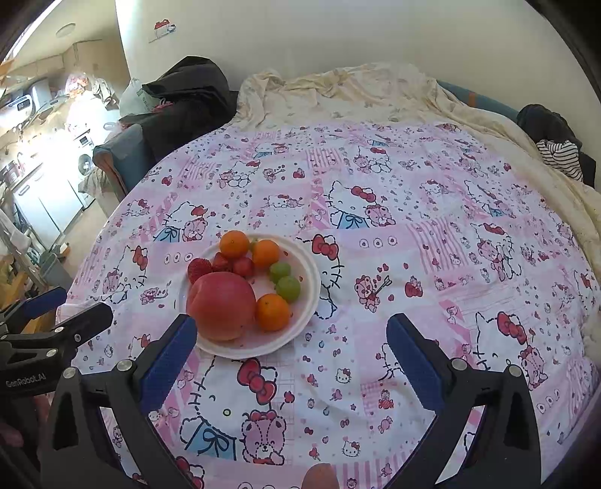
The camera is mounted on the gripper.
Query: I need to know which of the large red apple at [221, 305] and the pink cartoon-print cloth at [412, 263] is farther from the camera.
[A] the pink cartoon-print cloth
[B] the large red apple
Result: A
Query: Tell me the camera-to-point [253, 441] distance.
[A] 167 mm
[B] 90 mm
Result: A
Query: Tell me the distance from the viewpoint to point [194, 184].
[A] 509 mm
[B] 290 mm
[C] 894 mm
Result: A
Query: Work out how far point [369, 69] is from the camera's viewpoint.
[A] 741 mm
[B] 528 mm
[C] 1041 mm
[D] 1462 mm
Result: C
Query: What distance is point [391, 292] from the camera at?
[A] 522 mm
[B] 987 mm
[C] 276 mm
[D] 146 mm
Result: C
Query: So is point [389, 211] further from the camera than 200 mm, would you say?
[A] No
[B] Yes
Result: B
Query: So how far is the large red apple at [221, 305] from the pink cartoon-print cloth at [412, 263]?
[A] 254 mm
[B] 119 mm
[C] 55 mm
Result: A
